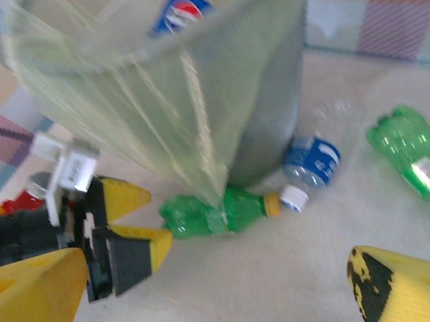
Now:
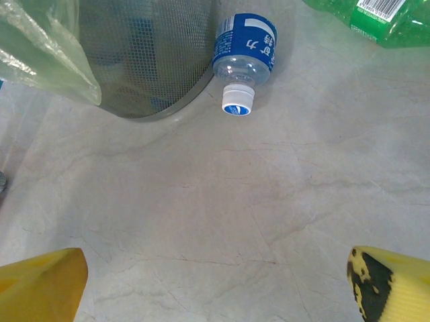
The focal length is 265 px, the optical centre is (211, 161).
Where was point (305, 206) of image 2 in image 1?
[335, 304]
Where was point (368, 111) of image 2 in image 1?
[401, 243]
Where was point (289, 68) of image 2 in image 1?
[343, 185]
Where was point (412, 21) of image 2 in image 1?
out of view
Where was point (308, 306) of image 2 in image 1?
out of view
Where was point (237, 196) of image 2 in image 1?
[278, 276]
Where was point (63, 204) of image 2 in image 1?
hidden
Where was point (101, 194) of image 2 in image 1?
hidden
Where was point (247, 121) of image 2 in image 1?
[299, 216]
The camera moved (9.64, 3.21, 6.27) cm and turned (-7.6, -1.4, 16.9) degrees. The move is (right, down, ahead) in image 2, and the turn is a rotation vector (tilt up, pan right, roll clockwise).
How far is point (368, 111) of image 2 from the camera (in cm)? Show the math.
Same point in image 1: (401, 243)
Lens distortion: small
Without the rotation = (401, 243) rotated by (7.6, 1.4, -16.9) degrees = (418, 148)
Shift in x = 418 − 368 = 50 px
Pixels from centre = 418 − 211 = 207 px
Depth = (focal length × move right − pixels from centre × move ahead) / shift = (265 × 9.64 − 207 × 6.27) / 50 = (2554.6 − 1297.89) / 50 = 1256.71 / 50 = 25.1 cm
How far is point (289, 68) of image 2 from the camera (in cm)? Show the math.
Same point in image 1: (343, 185)
Lens distortion: small
Without the rotation = (343, 185) rotated by (7.6, 1.4, -16.9) degrees = (348, 109)
Shift in x = 348 − 289 = 59 px
Pixels from centre = 348 − 211 = 137 px
Depth = (focal length × move right − pixels from centre × move ahead) / shift = (265 × 9.64 − 137 × 6.27) / 59 = (2554.6 − 858.99) / 59 = 1695.61 / 59 = 28.7 cm
